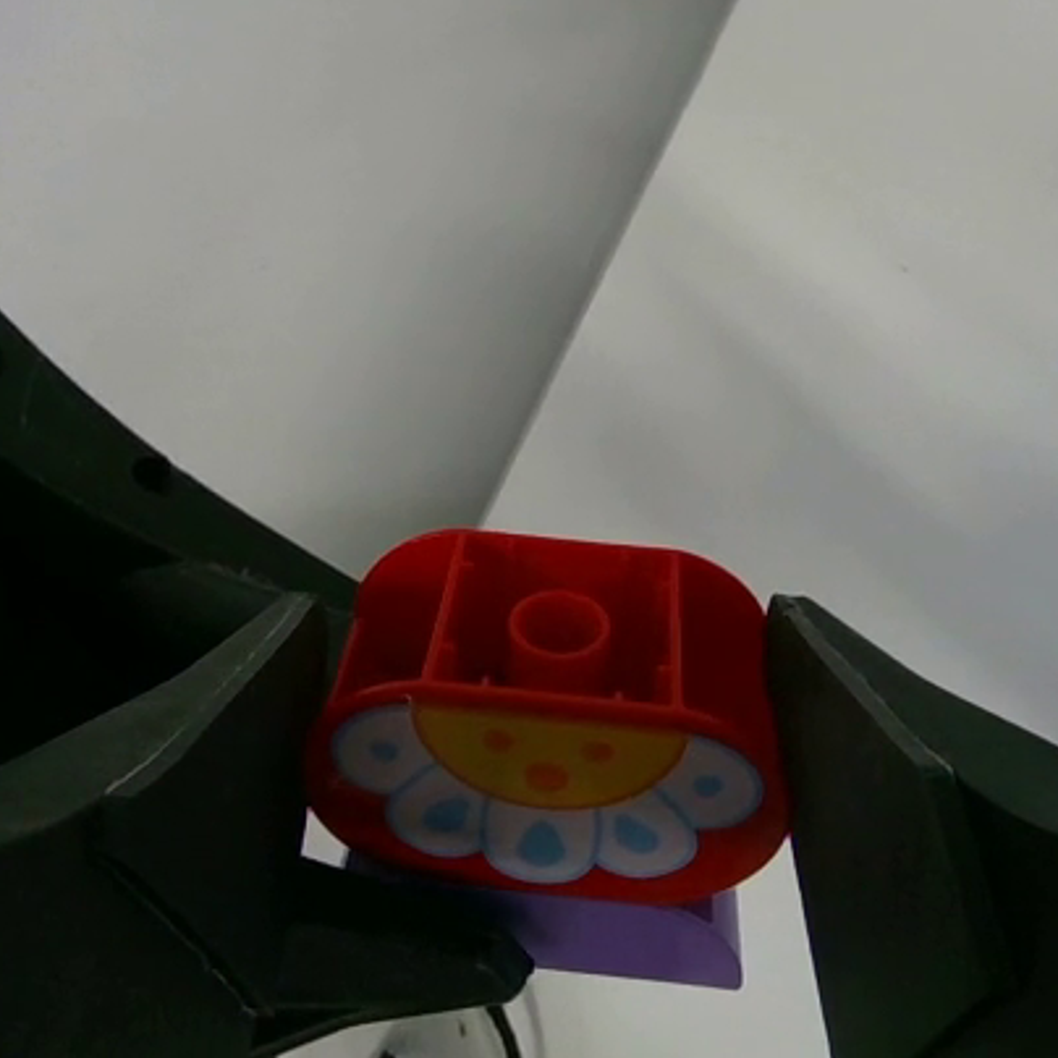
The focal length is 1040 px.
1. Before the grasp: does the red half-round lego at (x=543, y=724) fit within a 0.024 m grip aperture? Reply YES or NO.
NO
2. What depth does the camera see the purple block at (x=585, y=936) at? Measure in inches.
5.6 in
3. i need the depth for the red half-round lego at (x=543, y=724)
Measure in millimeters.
123 mm
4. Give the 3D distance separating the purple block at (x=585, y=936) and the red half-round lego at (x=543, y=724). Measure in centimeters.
4.0 cm
